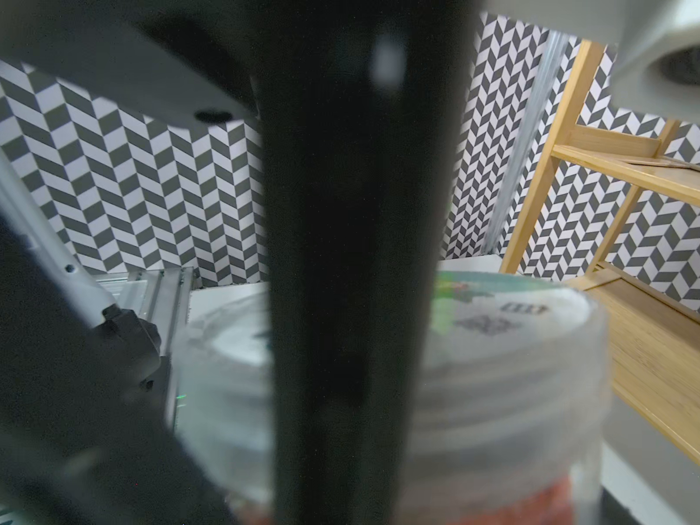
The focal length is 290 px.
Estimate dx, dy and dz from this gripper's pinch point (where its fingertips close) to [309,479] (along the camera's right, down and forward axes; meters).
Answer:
(-0.022, -0.027, -0.051)

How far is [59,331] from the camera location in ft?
0.095

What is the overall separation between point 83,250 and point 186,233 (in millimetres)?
133

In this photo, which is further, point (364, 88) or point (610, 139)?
point (610, 139)

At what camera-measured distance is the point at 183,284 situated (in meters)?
0.527

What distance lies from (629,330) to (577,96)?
0.209m

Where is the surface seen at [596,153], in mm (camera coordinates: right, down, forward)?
(206, -86, 218)

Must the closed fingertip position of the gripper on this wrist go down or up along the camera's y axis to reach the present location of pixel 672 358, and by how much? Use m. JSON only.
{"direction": "down", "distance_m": 0.026}

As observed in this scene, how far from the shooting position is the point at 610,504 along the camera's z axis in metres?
0.053

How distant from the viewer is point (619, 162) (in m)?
0.204

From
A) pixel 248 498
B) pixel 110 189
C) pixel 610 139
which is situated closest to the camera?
pixel 248 498

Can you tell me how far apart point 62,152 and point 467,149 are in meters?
0.671

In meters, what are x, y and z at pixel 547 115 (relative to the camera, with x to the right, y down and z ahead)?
(0.420, -0.293, 0.573)

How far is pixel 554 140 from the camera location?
8.73 inches

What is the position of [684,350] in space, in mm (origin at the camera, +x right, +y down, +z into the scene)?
(318, 77, 226)

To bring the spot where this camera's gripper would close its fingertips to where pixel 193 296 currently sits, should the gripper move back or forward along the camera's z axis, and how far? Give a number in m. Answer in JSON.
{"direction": "forward", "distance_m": 0.413}

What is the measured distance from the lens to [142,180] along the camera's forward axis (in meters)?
0.482

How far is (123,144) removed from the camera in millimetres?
459

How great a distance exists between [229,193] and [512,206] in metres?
0.610

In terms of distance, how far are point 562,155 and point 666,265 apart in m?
0.397

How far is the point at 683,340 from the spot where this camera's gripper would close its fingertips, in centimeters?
34.4

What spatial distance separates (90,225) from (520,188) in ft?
2.614

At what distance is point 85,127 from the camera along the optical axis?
0.445 m

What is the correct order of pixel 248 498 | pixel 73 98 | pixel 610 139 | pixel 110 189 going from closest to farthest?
pixel 248 498 < pixel 610 139 < pixel 73 98 < pixel 110 189

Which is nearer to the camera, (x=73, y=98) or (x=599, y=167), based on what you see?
(x=599, y=167)

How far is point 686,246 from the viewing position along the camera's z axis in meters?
0.380

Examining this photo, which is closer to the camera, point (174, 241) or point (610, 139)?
point (610, 139)
